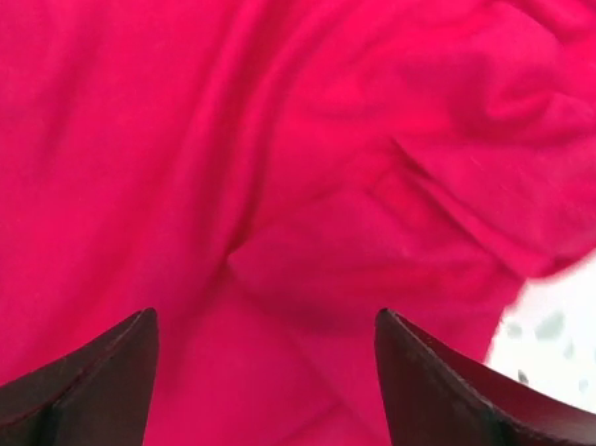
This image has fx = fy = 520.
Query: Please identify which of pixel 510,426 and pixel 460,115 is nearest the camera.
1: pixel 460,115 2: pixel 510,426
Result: 2
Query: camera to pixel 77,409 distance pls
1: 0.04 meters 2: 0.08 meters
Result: 2
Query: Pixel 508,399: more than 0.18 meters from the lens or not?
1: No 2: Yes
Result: 1
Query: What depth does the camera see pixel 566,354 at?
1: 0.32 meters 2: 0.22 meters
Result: 2
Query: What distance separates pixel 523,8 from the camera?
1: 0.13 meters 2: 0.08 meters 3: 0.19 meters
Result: 3
